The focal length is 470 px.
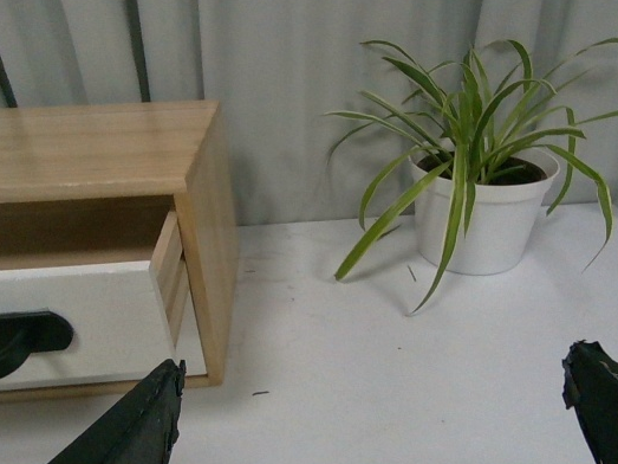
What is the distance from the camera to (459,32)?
0.620 metres

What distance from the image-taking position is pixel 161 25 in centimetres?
57.8

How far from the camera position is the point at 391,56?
0.622m

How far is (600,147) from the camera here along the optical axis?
2.248 feet

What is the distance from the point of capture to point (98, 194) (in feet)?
1.113

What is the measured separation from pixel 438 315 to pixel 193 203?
0.315 meters

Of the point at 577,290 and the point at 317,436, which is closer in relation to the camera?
the point at 317,436

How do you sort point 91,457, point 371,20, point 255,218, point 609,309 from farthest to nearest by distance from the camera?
1. point 255,218
2. point 371,20
3. point 609,309
4. point 91,457

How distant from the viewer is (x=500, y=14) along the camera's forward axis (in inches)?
23.09

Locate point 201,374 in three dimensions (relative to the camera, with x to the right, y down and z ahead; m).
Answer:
(-0.100, 0.133, 0.434)

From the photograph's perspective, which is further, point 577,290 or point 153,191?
point 577,290

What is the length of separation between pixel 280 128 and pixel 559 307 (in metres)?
0.419

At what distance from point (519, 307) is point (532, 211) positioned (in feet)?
0.381

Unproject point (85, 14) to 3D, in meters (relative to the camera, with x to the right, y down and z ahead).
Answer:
(-0.261, -0.253, 0.561)

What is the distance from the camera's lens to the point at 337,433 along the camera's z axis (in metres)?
0.392

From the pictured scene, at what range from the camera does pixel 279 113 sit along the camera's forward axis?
64.6 centimetres

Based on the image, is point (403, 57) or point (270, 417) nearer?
point (270, 417)

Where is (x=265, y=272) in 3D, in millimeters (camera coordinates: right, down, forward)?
(-58, 54, 623)

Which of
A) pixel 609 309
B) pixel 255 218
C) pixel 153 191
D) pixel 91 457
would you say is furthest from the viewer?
pixel 255 218

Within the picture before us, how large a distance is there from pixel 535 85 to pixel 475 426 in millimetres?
399

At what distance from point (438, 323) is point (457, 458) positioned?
6.76 inches

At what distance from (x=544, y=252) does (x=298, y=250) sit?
342mm

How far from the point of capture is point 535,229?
70.2 centimetres
